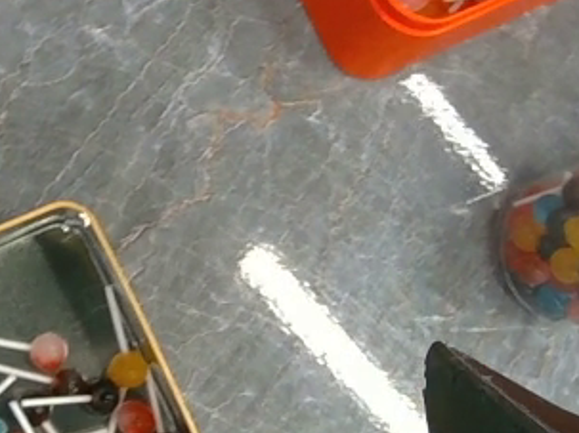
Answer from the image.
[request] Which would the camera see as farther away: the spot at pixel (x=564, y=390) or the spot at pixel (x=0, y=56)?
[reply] the spot at pixel (x=564, y=390)
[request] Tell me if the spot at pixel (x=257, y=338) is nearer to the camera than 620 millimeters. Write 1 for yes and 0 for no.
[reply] 1
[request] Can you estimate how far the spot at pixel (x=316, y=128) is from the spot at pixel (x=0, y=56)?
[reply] about 140 millimeters
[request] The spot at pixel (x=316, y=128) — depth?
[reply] about 346 millimeters
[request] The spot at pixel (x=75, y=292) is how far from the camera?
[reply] about 300 millimeters
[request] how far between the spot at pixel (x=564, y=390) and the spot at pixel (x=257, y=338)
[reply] about 154 millimeters
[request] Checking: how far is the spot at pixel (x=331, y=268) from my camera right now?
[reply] about 337 millimeters
